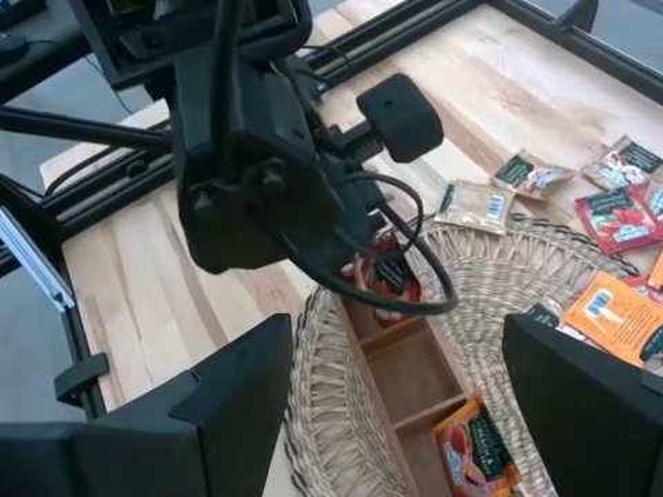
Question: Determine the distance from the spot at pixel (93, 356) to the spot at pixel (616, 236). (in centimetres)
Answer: About 57.3 cm

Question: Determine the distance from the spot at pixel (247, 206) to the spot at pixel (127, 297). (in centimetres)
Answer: About 44.1 cm

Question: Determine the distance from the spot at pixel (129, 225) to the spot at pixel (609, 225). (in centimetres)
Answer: About 58.1 cm

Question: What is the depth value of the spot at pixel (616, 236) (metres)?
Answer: About 0.440 m

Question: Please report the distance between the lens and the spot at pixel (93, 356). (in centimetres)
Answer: About 50.6 cm

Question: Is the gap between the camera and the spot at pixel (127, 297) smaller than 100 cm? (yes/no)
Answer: Yes

